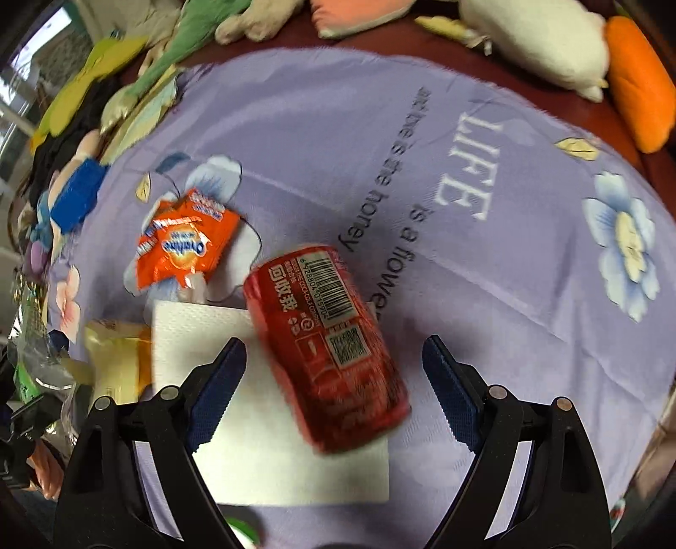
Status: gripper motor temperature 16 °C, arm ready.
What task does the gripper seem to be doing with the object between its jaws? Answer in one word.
Grasping
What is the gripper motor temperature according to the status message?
The gripper motor temperature is 16 °C.
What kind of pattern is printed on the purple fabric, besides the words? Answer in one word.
Floral
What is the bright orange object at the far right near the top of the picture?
It looks like a soft, stuffed orange toy or cushion.
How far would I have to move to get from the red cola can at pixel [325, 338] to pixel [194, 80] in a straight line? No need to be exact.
About 0.47 meters apart.
